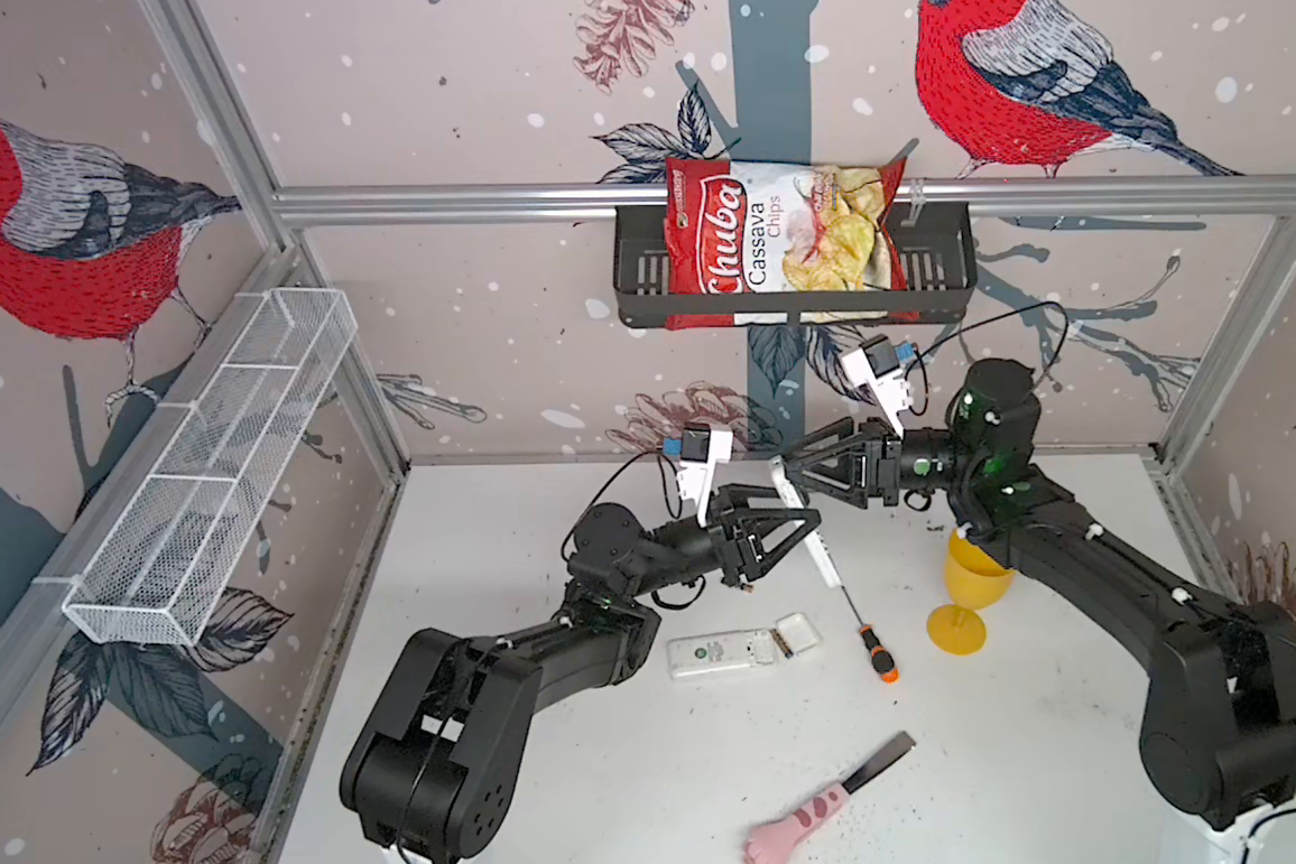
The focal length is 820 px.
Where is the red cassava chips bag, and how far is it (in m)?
(749, 244), 0.888 m
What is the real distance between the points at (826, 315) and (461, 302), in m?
0.500
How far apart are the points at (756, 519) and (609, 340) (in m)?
0.510
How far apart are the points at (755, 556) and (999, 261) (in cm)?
57.3
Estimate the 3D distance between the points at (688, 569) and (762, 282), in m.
0.342
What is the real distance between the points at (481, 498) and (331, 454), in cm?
20.7
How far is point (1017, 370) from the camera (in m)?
0.707
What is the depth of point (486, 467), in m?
1.238
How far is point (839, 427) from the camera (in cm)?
79.6
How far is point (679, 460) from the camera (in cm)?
74.2
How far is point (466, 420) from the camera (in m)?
1.234
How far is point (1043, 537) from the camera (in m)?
0.663
